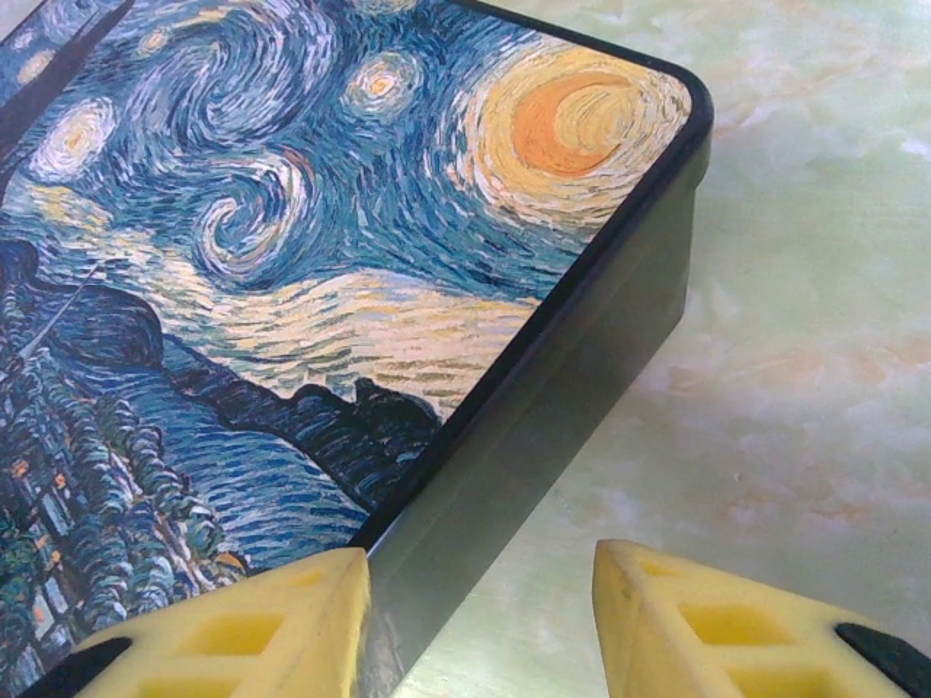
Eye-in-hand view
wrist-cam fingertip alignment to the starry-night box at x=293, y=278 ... left 4.0 centimetres / up 3.5 centimetres
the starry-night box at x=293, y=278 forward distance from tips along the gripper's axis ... 4.7 centimetres
